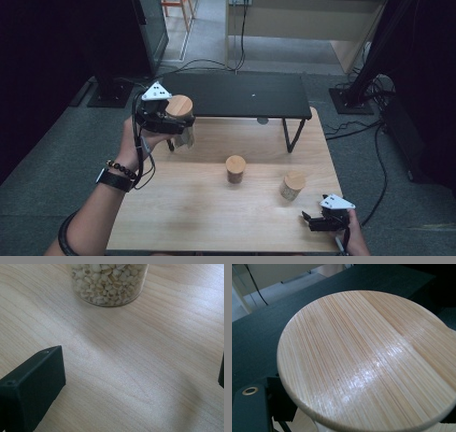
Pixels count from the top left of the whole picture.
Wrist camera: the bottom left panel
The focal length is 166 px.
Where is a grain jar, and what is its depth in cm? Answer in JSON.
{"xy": [107, 275], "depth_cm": 11.3}
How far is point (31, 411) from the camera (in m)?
0.061
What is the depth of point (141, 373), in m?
0.114
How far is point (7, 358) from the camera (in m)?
0.107
